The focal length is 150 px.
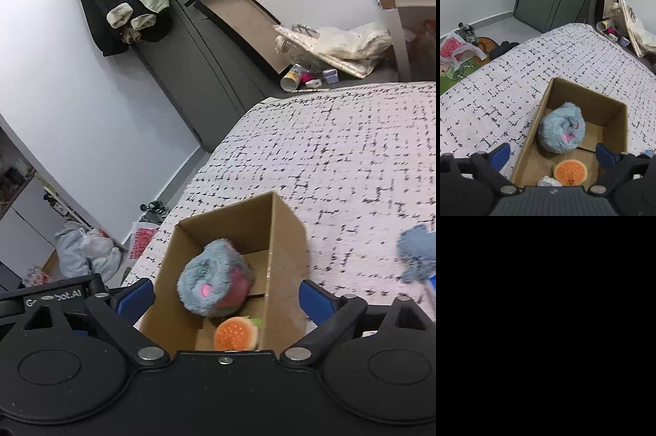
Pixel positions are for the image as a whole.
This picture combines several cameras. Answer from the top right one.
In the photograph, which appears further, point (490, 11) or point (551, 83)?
point (490, 11)

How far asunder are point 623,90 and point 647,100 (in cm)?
11.1

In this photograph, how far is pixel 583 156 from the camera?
28.9 centimetres

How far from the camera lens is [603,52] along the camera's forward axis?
0.54 meters

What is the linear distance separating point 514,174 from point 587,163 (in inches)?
6.50

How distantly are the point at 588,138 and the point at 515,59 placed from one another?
0.875 ft

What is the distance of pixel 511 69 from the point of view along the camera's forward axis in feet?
1.20

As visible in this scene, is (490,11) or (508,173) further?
(490,11)

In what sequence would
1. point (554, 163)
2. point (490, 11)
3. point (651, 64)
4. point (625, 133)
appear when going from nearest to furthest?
point (625, 133)
point (554, 163)
point (651, 64)
point (490, 11)

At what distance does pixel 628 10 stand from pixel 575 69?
64.5 cm

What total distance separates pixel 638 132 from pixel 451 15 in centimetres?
134.9

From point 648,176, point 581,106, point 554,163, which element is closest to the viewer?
point 648,176

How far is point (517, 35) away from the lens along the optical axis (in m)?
1.25

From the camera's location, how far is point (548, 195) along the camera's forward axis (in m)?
0.06

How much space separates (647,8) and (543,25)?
36.78 inches

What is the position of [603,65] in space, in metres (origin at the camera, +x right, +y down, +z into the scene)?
(0.186, -0.143, 0.484)

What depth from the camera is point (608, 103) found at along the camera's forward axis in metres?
0.27

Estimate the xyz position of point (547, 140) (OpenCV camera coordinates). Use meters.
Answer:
(-0.002, 0.051, 0.236)

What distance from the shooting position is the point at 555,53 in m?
0.45

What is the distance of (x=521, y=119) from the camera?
0.31m

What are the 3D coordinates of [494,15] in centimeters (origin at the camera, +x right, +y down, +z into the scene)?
(-52.1, -88.9, 121.9)

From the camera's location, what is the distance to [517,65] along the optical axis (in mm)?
377

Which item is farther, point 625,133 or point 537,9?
point 537,9
